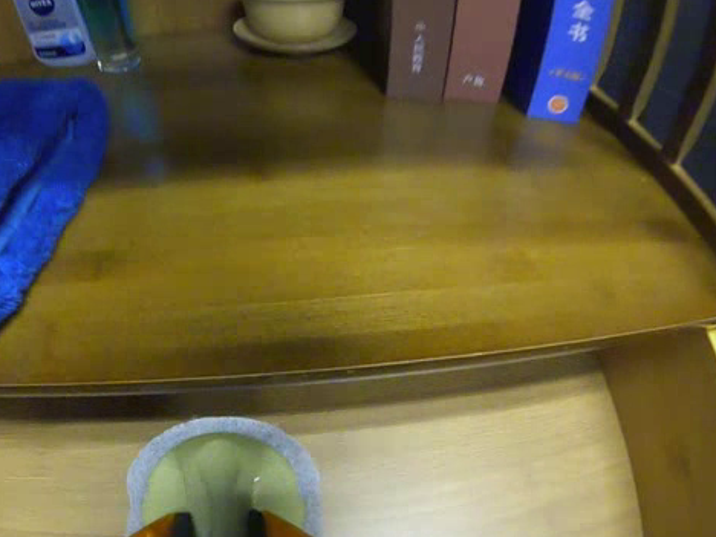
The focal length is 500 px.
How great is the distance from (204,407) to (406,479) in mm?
124

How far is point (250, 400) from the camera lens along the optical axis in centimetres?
27.3

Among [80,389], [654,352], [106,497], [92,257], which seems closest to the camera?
[80,389]

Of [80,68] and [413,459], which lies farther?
[80,68]

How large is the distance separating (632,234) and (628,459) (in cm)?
16.4

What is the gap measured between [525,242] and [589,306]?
4.4 centimetres

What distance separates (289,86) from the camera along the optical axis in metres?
0.297

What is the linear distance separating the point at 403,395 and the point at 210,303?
0.502ft

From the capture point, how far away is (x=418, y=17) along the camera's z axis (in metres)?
0.246

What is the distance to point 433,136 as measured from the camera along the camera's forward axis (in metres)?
0.268

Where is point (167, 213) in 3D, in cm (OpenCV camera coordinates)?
(-8.3, -3.0, 21.1)

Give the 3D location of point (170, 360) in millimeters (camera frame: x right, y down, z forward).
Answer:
(-64, 36, 161)

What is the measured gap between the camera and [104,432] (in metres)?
0.246

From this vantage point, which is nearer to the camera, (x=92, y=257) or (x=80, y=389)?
(x=80, y=389)

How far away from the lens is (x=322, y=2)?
283mm

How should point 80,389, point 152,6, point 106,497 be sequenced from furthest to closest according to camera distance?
point 152,6
point 106,497
point 80,389

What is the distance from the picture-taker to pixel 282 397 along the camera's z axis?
27.7cm

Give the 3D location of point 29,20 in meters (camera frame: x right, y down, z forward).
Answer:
(-0.222, -0.225, 0.271)

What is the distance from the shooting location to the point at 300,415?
27.1 cm

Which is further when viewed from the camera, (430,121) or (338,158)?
(430,121)

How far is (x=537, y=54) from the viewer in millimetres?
259

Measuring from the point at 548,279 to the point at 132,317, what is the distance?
0.558 feet

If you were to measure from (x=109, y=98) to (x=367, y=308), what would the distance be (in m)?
0.237
